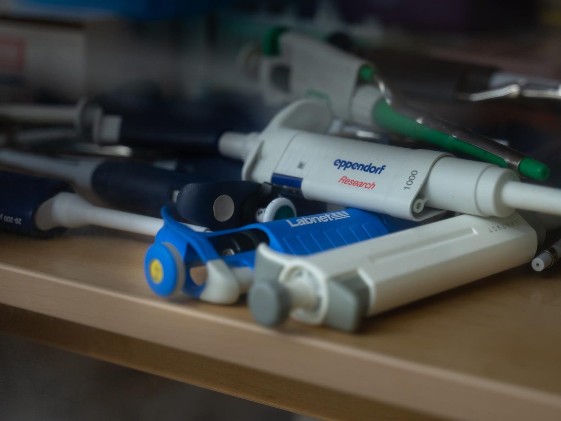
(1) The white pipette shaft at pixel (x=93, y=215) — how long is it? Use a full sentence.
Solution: The object referred to as the white pipette shaft at pixel (x=93, y=215) is roughly 8.7 cm long.
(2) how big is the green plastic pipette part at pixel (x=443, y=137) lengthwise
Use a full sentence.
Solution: Measured along its longest side, the green plastic pipette part at pixel (x=443, y=137) is about 11.6 cm.
